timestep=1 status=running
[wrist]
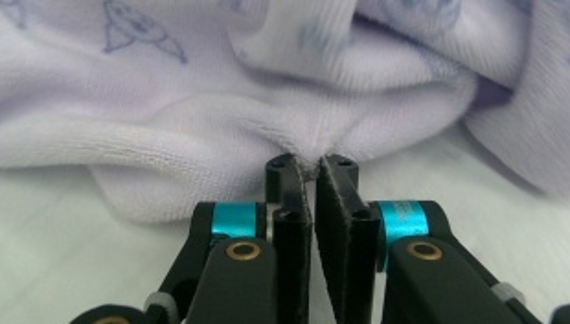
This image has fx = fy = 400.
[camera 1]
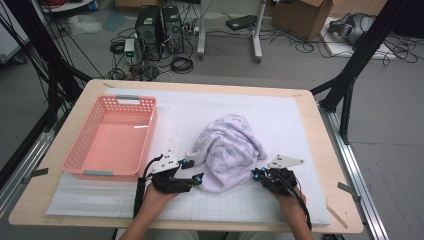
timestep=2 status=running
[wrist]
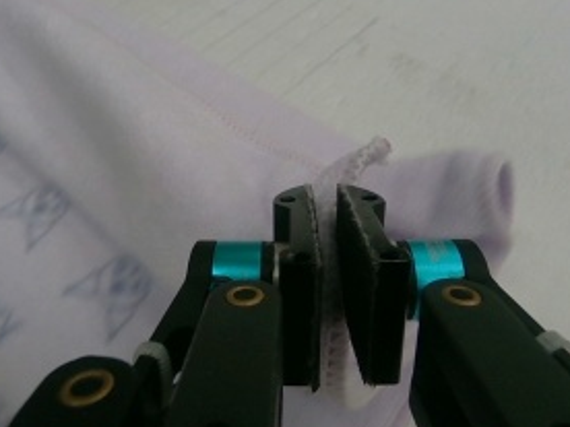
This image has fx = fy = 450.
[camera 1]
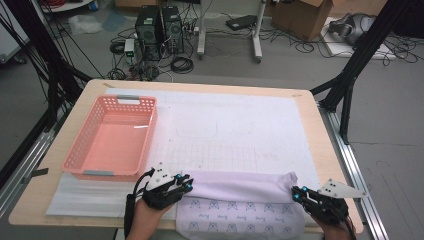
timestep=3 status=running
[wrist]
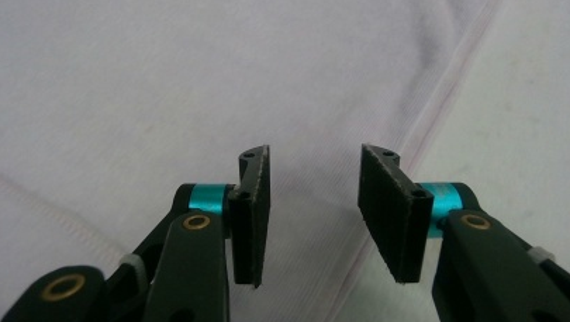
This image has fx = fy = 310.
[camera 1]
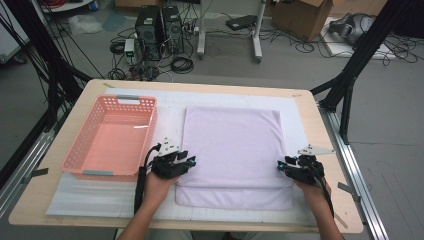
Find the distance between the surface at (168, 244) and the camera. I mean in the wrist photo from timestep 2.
approx. 0.149 m
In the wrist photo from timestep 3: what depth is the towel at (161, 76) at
approx. 0.165 m
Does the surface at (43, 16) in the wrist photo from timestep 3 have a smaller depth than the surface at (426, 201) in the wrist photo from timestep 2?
no
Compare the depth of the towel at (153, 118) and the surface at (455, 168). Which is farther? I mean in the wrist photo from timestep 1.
the surface at (455, 168)
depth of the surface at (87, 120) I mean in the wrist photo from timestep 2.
approx. 0.175 m
